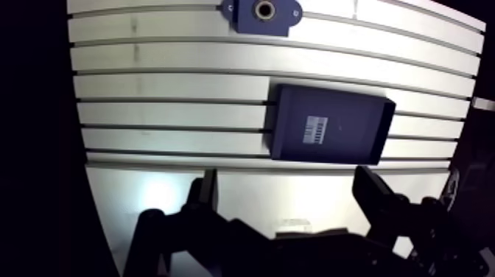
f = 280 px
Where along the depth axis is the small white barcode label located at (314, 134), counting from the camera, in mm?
478 millimetres
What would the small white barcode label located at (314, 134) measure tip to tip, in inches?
2.0 inches
